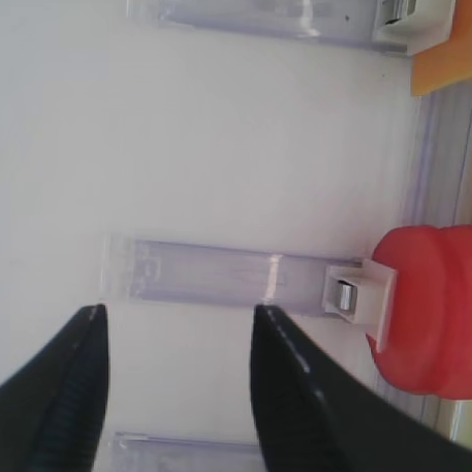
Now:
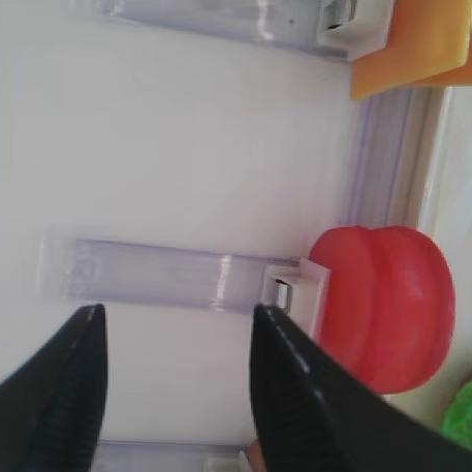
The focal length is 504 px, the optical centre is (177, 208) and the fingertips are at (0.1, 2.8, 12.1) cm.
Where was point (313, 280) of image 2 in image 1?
[379, 281]
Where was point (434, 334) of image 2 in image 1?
out of view
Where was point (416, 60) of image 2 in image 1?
out of view
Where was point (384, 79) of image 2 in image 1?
[448, 73]
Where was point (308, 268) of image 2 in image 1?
[372, 268]
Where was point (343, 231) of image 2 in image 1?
[408, 231]
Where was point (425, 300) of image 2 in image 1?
out of view
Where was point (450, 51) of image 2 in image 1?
out of view
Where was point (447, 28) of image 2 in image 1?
out of view
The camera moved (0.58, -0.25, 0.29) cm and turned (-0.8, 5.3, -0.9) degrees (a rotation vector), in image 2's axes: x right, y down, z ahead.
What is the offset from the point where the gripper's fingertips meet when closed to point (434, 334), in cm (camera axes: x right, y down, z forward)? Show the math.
Same point in image 1: out of view, so can't triangulate
Depth by eye ≈ 22.1 cm
Right of the camera ≈ 11.1 cm
Down from the camera ≈ 5.4 cm
Offset = (right, down, depth) - fingertips = (11.1, 5.4, 22.1) - (0.1, 2.8, 12.1) = (11.0, 2.6, 10.0) cm
Between the fingers? no
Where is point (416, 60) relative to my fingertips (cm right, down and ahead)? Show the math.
Same point in image 1: out of view, so can't triangulate
Depth by eye ≈ 21.9 cm
Right of the camera = (x - centre x) * depth / focal length = (416 - 177) * 21.9 / 504 = 10.4 cm
Down from the camera = (y - centre y) * depth / focal length = (60 - 208) * 21.9 / 504 = -6.4 cm
Offset = (right, down, depth) - fingertips = (10.4, -6.4, 21.9) - (0.1, 2.8, 12.1) = (10.3, -9.2, 9.8) cm
Between the fingers? no
